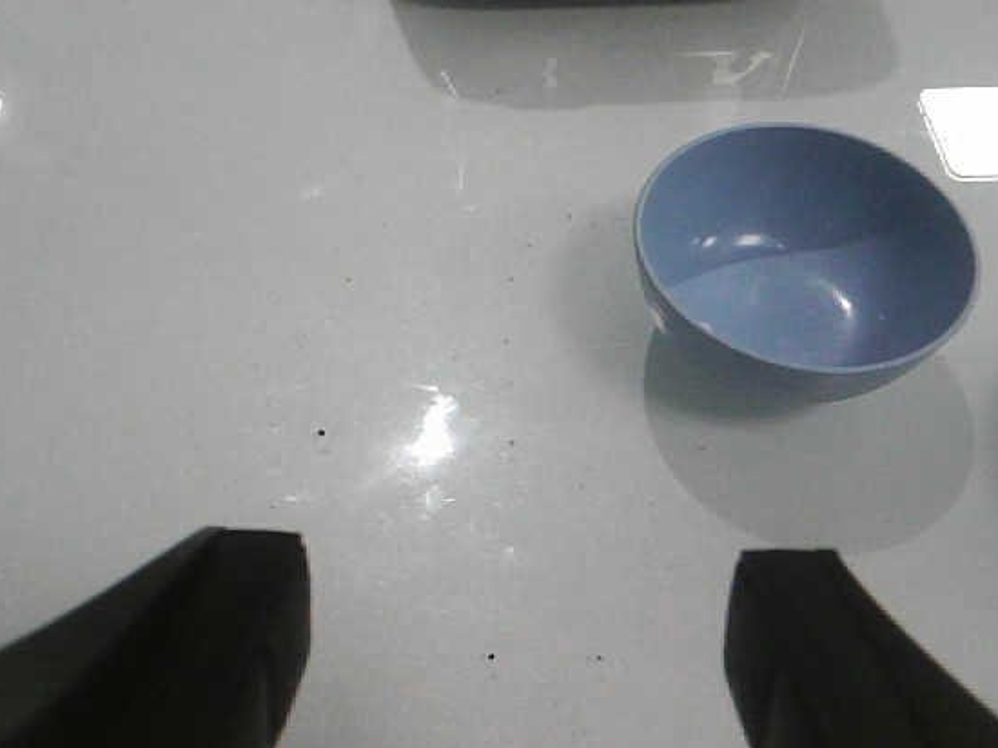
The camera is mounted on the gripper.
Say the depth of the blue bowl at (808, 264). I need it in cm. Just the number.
41.6

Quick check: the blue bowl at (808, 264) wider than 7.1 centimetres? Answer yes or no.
Yes.

